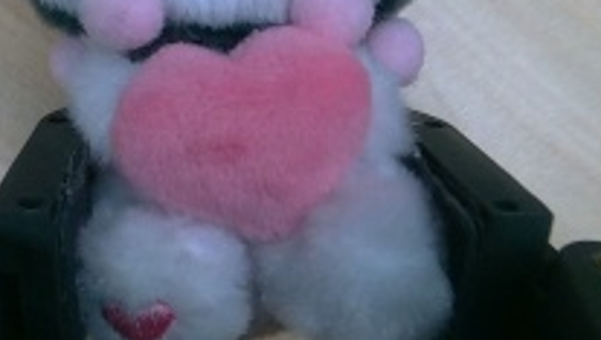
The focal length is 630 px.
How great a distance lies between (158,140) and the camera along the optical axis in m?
0.06

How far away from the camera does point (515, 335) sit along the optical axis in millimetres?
82

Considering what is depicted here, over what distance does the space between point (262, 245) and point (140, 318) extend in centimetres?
1.7

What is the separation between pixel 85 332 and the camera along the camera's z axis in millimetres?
78

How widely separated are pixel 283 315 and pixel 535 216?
30 millimetres

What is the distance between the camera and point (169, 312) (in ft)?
0.24

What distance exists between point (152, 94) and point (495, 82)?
0.12 m

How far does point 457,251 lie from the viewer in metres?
0.08

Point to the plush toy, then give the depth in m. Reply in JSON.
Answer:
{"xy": [233, 56], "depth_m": 0.066}

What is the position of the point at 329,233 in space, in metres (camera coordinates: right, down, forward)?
(0.003, 0.007, 0.071)

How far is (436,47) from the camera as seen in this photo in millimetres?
159

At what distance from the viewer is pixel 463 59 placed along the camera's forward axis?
0.16m

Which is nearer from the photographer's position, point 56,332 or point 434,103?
point 56,332

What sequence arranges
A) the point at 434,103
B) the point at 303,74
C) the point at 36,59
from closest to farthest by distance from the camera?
the point at 303,74 < the point at 36,59 < the point at 434,103

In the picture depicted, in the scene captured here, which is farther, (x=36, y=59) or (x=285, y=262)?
(x=36, y=59)

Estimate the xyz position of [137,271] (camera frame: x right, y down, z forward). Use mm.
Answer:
(-19, 12, 71)

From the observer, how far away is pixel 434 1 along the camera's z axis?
159mm
